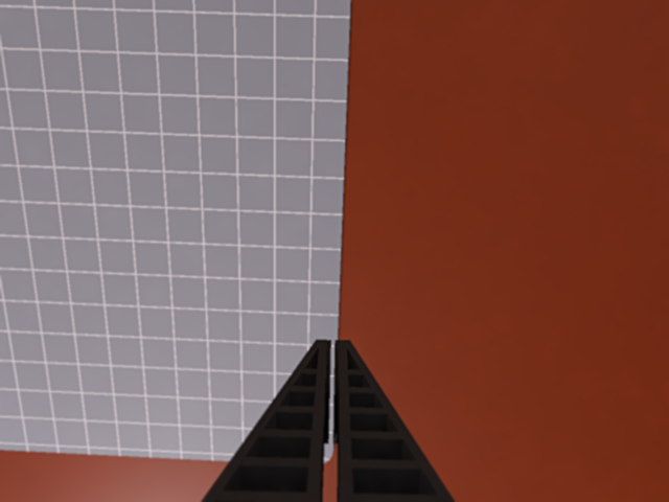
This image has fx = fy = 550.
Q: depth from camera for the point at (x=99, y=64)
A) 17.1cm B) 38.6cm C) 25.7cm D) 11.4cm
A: C) 25.7cm
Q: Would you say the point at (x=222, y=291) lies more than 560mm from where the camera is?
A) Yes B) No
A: B) No
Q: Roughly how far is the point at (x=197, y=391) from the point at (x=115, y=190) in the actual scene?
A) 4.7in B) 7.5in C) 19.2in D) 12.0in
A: A) 4.7in
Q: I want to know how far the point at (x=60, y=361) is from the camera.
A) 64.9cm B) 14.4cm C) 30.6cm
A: C) 30.6cm
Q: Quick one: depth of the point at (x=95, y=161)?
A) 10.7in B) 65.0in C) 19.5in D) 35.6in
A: A) 10.7in
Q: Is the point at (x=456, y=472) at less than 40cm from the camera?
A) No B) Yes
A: B) Yes
